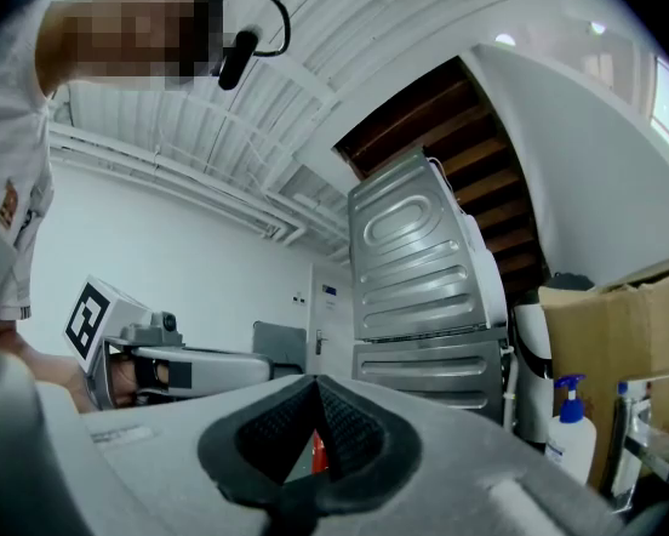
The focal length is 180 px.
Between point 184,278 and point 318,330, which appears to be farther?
point 318,330

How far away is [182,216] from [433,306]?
240.6 centimetres

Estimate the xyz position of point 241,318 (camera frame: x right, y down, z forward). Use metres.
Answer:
(-0.998, 0.538, 1.777)

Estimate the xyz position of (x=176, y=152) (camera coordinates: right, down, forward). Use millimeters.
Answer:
(-1670, -1306, 1402)

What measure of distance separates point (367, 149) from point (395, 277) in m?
1.34

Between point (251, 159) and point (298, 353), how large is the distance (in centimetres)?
216.3

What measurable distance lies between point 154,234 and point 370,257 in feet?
6.90

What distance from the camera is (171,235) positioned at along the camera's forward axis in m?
1.50

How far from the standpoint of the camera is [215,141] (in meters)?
1.42

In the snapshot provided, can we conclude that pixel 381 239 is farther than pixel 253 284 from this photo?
No

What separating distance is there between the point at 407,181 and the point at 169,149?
2.35 metres

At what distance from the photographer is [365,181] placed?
97.8cm

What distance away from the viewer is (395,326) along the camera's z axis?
605 millimetres

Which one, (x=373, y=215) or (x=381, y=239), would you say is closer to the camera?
(x=381, y=239)

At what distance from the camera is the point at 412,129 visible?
127.6cm

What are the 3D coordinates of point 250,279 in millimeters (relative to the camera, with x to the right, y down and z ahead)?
(-981, 127, 1996)

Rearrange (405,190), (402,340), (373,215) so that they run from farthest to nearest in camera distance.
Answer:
1. (373,215)
2. (405,190)
3. (402,340)

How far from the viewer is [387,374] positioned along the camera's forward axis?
55.9 centimetres

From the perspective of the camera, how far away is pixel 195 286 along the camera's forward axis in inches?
60.82

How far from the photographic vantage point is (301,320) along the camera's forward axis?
228.5 centimetres

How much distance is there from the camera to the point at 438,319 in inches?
20.26

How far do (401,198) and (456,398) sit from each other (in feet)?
2.48

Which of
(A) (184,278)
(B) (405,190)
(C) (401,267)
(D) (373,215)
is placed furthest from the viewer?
(A) (184,278)
